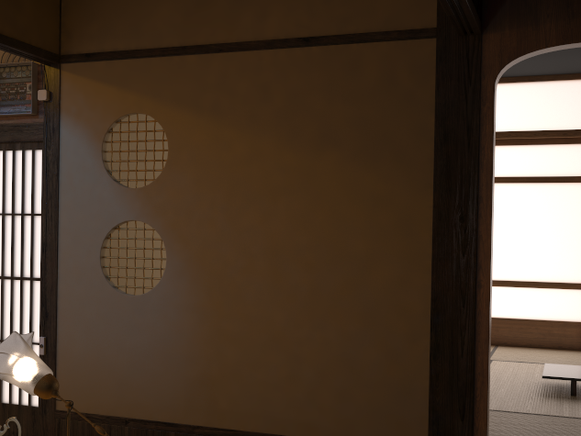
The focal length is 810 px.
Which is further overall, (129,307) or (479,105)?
(129,307)

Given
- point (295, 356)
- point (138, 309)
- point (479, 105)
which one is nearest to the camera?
point (479, 105)

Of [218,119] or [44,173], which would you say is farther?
[44,173]

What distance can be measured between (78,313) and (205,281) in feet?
2.70

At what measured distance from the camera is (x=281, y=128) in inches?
167

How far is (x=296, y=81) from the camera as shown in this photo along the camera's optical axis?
421 centimetres

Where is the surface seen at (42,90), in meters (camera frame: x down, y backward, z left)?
(-0.74, -4.67, 1.43)

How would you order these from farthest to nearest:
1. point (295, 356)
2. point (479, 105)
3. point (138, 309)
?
point (138, 309) → point (295, 356) → point (479, 105)

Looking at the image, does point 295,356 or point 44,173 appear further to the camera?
point 44,173

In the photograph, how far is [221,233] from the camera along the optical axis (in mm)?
4324

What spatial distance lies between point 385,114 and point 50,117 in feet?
6.43

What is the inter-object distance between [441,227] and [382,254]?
0.32 metres

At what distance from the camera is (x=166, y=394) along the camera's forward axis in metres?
4.41

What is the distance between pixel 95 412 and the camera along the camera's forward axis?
455 centimetres

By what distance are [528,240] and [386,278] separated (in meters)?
8.36

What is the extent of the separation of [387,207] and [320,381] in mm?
943

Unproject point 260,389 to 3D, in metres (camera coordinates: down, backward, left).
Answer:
(0.90, -4.23, 0.16)

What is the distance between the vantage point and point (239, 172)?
4301mm

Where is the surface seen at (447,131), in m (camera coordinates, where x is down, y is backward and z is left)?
(-0.41, -3.95, -0.75)

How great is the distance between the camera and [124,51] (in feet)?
14.9

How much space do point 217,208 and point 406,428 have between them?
1.48 metres

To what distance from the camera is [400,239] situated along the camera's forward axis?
4018mm

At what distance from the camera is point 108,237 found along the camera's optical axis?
458 centimetres
